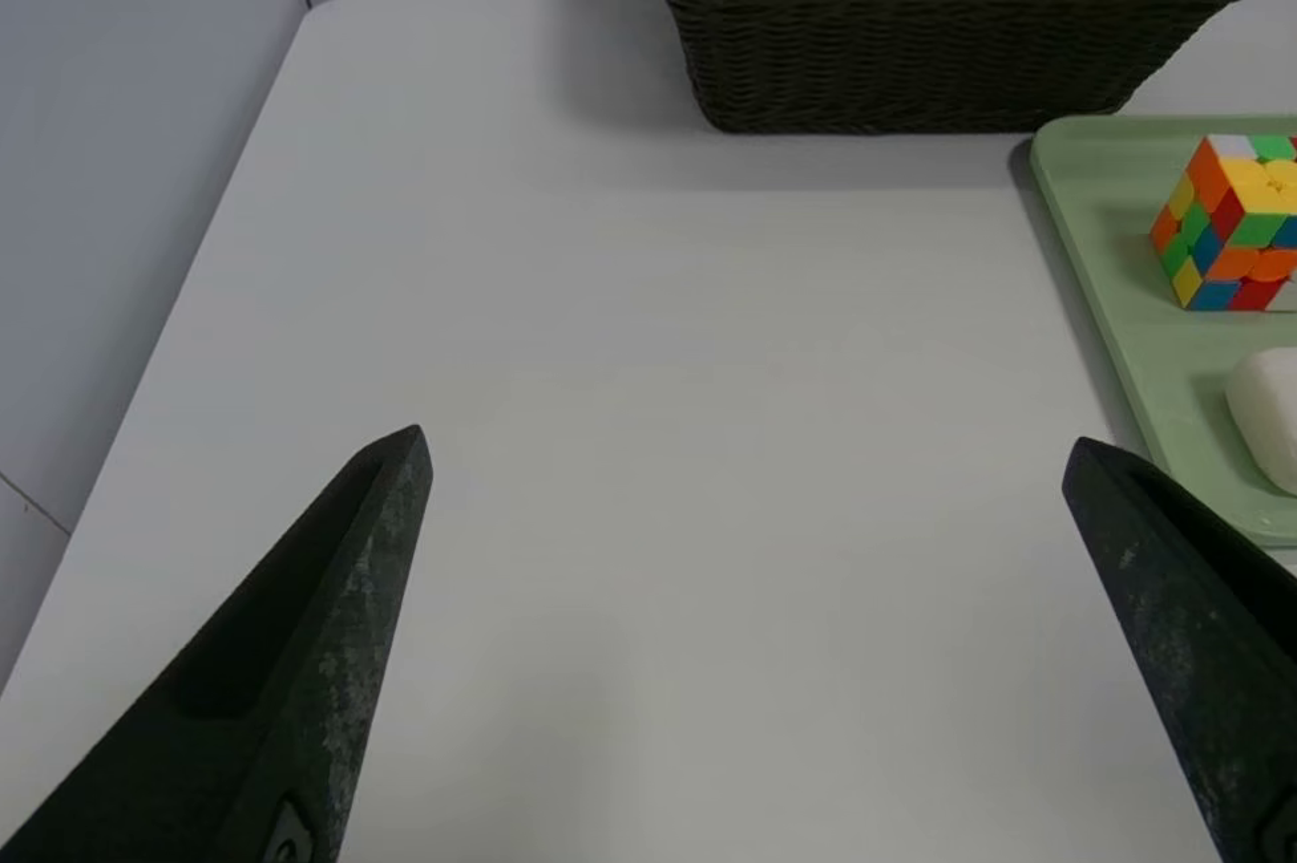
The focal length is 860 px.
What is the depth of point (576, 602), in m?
0.31
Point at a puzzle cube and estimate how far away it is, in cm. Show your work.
Location: (1268, 214)
Opposite edges: (1262, 309), (1265, 135)
Span in the image = sqrt((1265 - 1262)**2 + (309 - 135)**2) = 174 px
True span ~ 7.5 cm
Depth = focal length * true span / span in the image = 860 * 7.5 / 174 = 37.1 cm
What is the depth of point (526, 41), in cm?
53.1
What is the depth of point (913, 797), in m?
0.27
